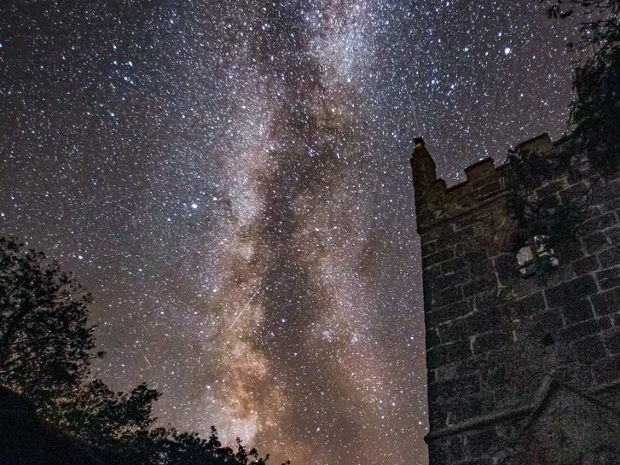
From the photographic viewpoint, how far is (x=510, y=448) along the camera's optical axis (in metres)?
5.02

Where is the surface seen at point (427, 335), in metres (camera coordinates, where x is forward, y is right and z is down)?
(6.76, 1.90, 1.64)

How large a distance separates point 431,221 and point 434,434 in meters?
3.76

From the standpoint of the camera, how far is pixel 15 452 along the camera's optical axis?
5.97 meters

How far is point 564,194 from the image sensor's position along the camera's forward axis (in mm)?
6453

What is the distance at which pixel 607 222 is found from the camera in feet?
18.9

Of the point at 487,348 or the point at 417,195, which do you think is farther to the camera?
the point at 417,195

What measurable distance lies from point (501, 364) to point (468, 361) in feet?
1.64

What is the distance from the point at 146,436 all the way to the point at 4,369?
17.1 ft

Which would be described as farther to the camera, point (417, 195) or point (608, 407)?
point (417, 195)

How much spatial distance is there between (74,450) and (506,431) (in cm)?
588

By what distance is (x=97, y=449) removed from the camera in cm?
724

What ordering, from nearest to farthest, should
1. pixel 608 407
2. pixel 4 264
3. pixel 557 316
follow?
pixel 608 407 → pixel 557 316 → pixel 4 264

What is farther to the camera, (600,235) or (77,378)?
(77,378)

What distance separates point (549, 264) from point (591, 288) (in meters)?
0.71

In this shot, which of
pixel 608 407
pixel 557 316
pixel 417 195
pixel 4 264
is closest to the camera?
pixel 608 407

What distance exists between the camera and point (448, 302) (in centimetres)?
682

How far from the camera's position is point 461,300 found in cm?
668

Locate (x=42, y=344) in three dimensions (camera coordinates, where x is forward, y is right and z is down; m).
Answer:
(17.35, -9.04, 3.97)

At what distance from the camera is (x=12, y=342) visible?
17036 mm

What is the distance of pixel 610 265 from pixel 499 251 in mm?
1672

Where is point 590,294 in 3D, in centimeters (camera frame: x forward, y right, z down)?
(543, 382, 84)

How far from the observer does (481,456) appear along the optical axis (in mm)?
5224
